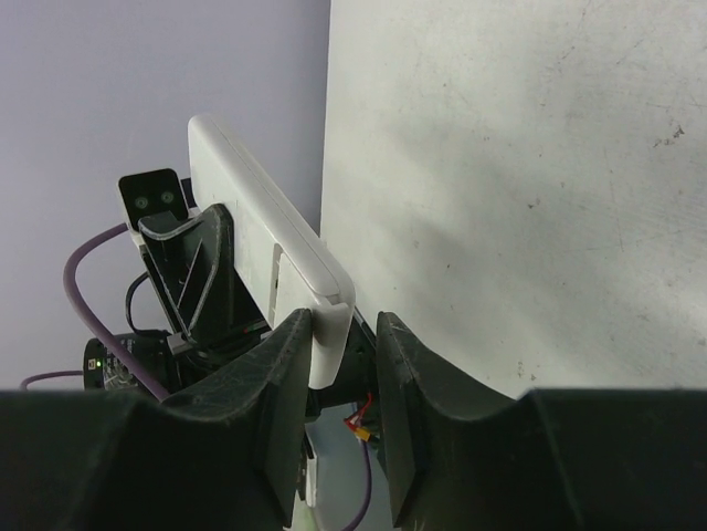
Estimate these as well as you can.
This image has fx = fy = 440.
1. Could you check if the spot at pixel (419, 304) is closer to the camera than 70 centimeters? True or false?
true
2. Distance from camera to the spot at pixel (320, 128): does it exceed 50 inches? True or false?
false
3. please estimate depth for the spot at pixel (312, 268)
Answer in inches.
5.7 inches
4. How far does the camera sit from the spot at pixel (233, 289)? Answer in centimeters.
21.9 centimeters
